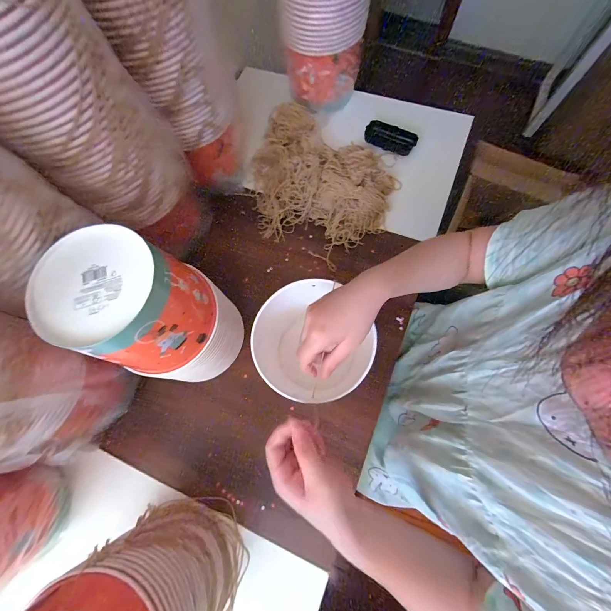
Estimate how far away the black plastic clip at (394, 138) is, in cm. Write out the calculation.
Opposite edges: (365, 128), (414, 146)
Real size ≈ 11.4 cm
Size in pixels = √((414 − 365)² + (146 − 128)²) = 52 px
Focal length ≈ 290 px
Distance = focal length × real size ÷ size in pixels = 290 × 11.4 ÷ 52 = 63.6 cm
